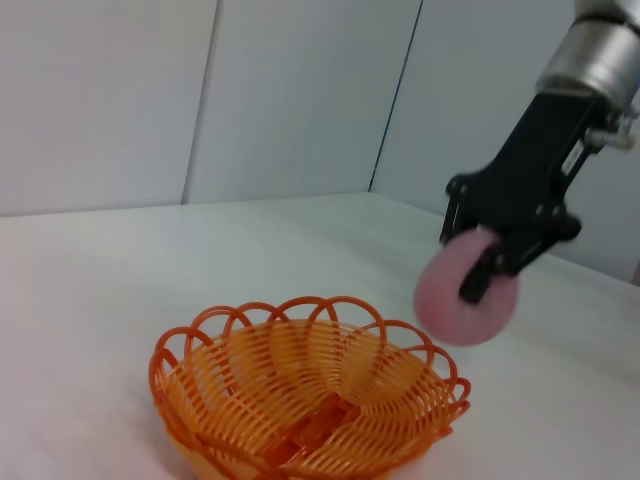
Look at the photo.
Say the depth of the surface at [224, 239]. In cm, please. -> around 53.5 cm
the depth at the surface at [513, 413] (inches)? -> around 14.3 in
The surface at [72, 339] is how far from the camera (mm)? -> around 325 mm
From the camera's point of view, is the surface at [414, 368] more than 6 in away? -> yes
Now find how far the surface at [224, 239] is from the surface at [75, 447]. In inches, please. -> around 11.8 in
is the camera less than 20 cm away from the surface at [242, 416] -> no
